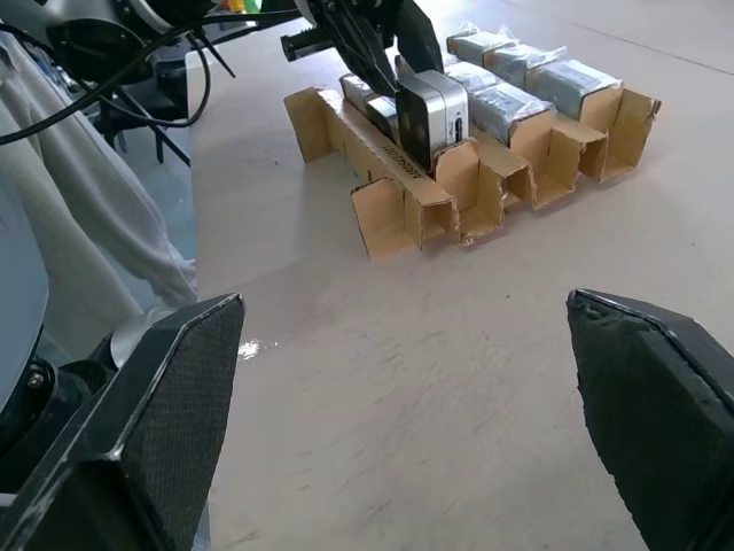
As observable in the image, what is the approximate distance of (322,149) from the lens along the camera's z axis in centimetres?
33.8

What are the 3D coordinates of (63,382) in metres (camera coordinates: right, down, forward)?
(-0.200, 0.073, 0.300)

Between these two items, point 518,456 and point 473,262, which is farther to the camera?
point 473,262

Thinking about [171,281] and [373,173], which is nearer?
[373,173]

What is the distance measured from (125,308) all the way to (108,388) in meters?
0.97

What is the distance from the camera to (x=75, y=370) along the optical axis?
1.107 feet

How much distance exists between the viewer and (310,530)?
0.15 meters

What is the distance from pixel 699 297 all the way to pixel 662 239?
3.7 centimetres

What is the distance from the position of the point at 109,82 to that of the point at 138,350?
1.134 feet

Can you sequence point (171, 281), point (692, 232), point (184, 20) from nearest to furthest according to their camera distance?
point (692, 232) → point (184, 20) → point (171, 281)

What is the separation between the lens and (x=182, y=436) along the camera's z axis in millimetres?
68

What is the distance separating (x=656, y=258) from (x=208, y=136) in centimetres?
36.7

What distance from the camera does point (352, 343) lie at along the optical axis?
207mm

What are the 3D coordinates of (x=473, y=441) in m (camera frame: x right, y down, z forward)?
(0.040, 0.060, 0.164)

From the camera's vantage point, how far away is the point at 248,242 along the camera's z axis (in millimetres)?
281

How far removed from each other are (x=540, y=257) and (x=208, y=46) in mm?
343

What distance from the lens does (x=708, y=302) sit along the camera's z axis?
180 mm

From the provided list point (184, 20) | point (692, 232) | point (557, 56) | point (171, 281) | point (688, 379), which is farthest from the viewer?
point (171, 281)

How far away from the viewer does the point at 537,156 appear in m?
0.24

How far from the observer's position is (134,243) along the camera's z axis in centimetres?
101.7

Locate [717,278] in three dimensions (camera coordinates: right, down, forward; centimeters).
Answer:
(14.8, 0.2, 18.7)

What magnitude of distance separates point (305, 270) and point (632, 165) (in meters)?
0.18

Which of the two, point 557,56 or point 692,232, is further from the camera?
point 557,56
